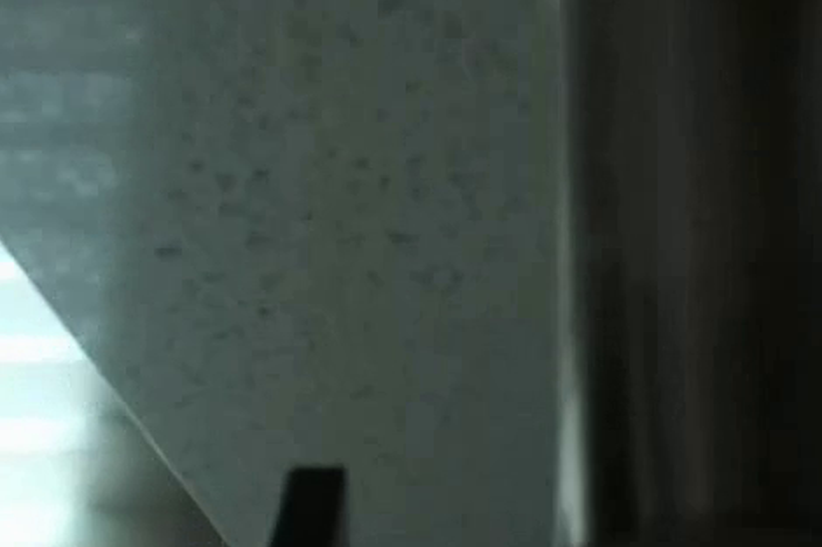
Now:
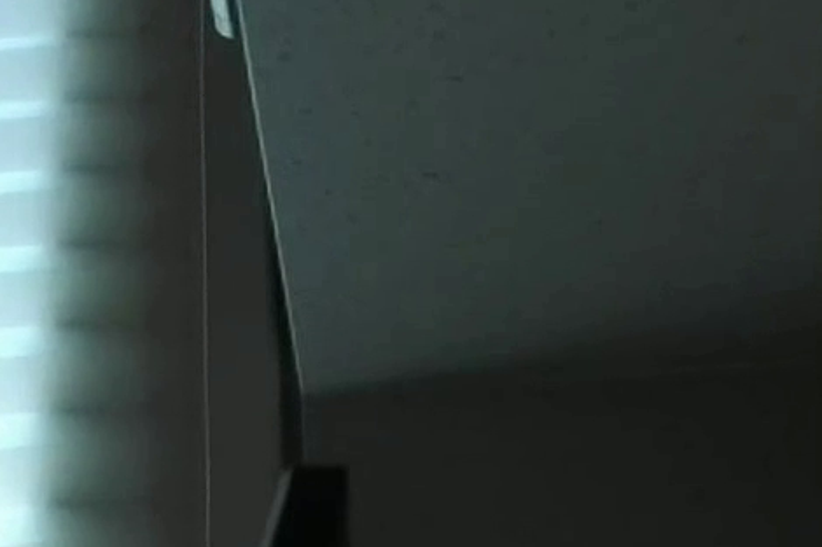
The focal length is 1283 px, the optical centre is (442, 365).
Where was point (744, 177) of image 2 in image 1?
hidden
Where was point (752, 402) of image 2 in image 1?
out of view
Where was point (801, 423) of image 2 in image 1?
out of view
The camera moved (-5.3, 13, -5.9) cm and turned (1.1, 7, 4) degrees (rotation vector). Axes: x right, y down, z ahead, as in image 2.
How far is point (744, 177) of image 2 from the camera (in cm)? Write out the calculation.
In image 1: hidden, so can't triangulate
Depth by eye ≈ 47.2 cm
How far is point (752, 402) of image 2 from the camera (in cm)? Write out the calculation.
In image 1: out of view, so can't triangulate
Depth by eye ≈ 63.2 cm
